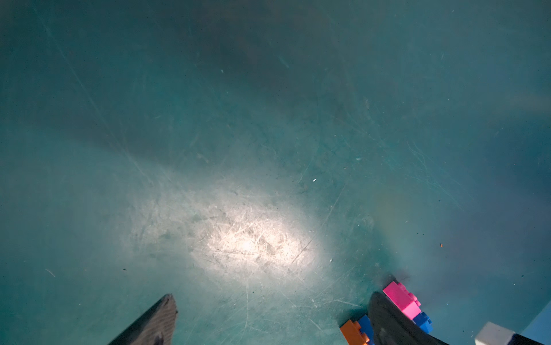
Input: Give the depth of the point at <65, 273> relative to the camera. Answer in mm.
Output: Around 147 mm.
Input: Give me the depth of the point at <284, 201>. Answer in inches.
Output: Around 6.8 in.
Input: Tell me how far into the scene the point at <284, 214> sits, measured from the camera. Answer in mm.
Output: Around 178 mm.
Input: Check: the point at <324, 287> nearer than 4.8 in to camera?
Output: No.
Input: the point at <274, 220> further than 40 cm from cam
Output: No.
